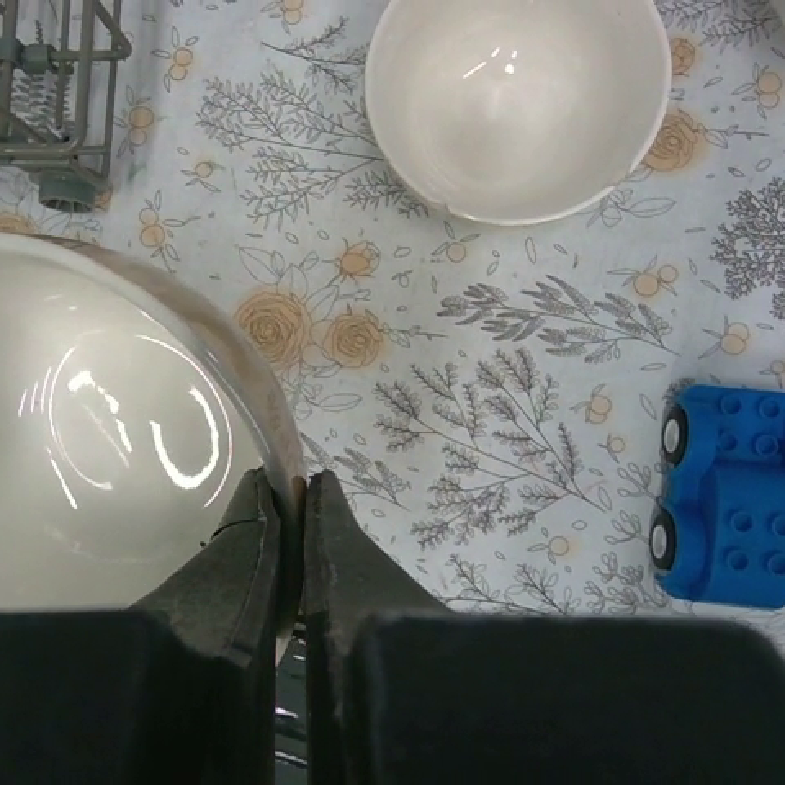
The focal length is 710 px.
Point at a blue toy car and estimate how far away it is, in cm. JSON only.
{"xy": [731, 547], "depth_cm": 29.0}
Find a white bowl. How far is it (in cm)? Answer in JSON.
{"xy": [519, 85], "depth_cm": 33.0}
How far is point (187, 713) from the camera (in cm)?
4.2
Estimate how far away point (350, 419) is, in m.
0.346
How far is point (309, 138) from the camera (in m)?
0.348
